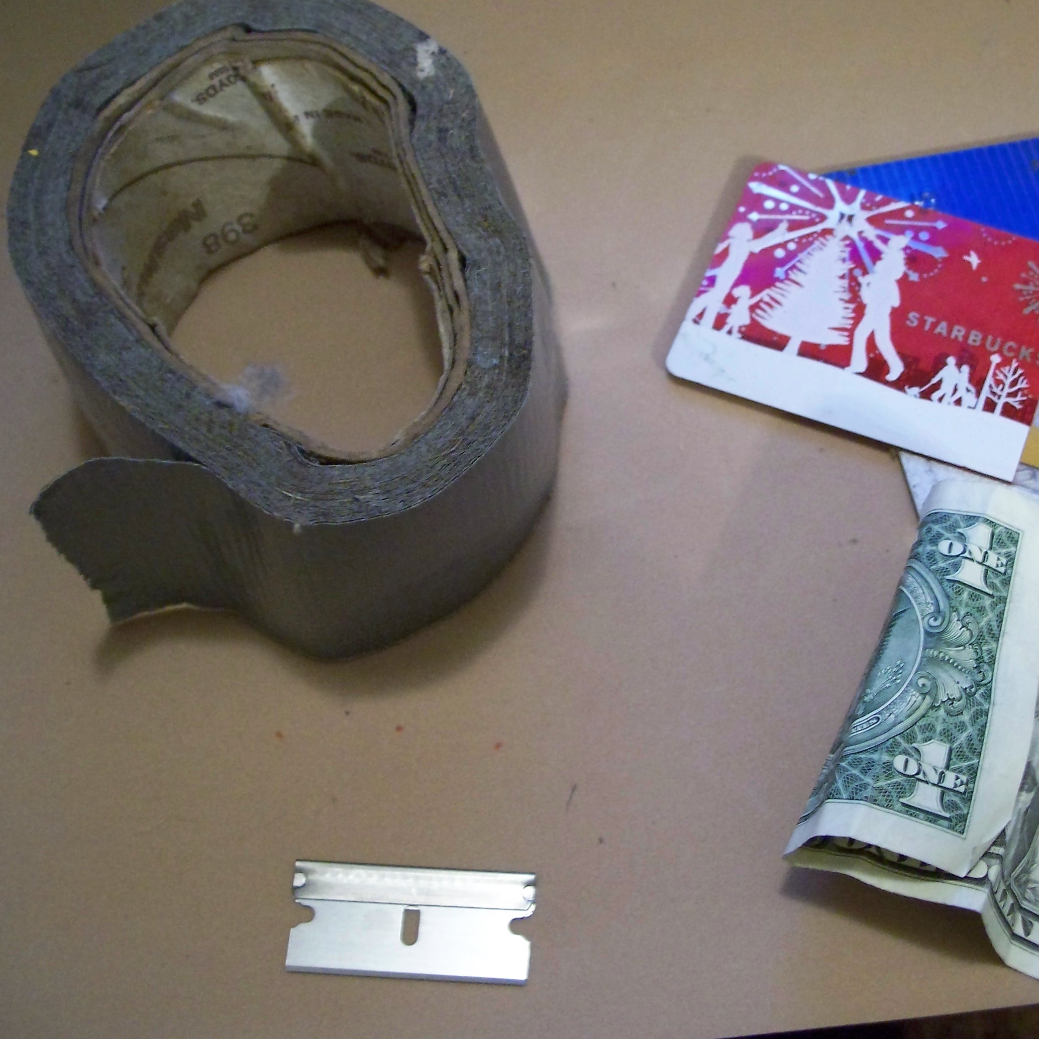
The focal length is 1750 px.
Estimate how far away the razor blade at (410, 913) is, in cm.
28.5
